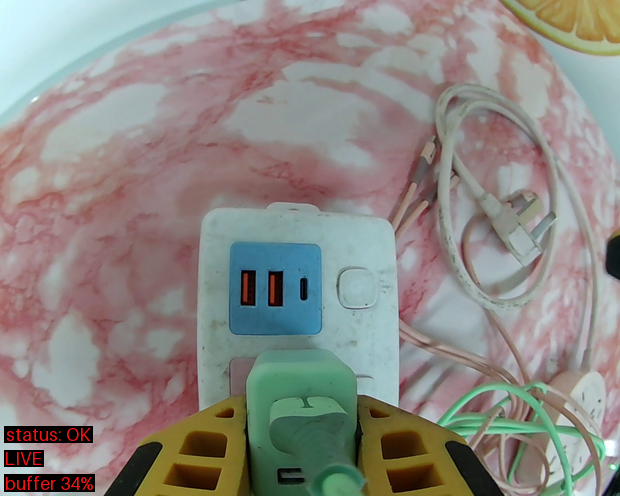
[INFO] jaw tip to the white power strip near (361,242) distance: 0.067 meters
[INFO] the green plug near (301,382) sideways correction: right 0.005 meters
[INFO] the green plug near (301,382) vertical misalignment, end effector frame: up 0.023 meters
